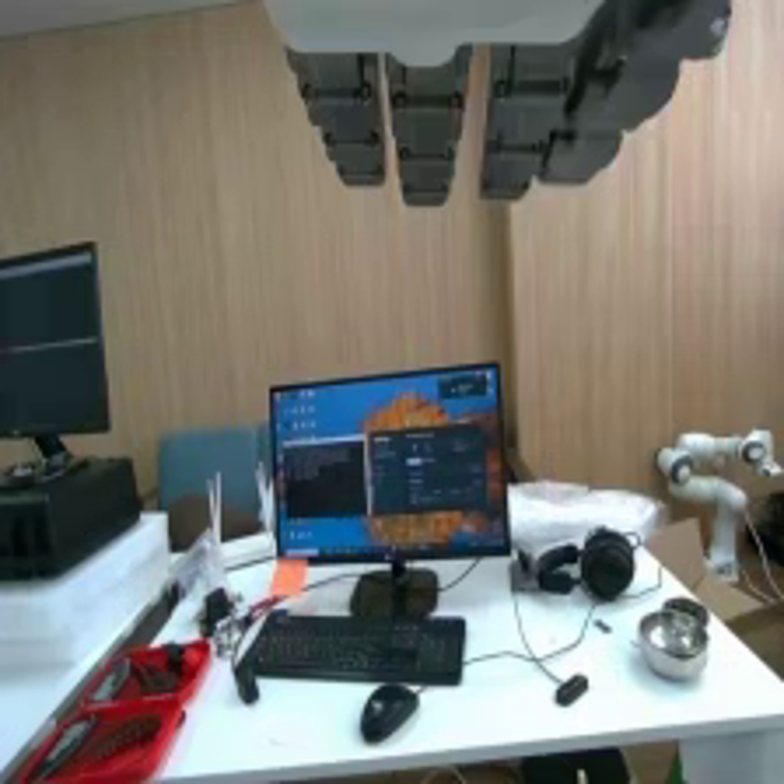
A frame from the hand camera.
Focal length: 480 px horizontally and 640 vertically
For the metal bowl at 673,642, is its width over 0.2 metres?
No
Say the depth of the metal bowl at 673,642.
Around 810 millimetres
